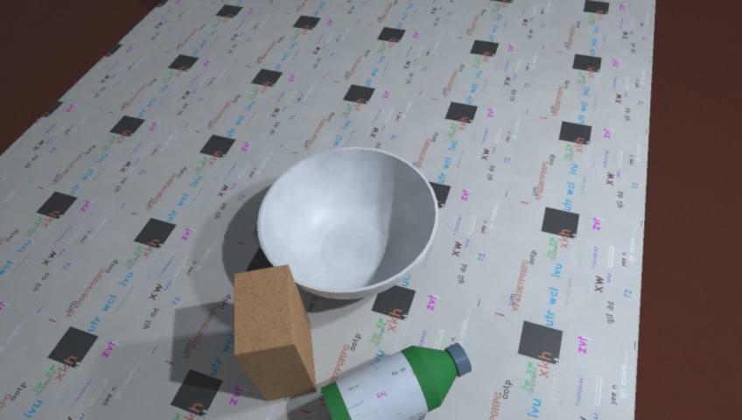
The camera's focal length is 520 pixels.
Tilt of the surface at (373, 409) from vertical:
59°
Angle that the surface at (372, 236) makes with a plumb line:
90°
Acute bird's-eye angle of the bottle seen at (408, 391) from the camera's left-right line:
24°
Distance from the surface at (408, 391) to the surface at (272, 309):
0.141 metres
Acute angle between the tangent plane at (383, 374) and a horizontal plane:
15°
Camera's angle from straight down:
38°
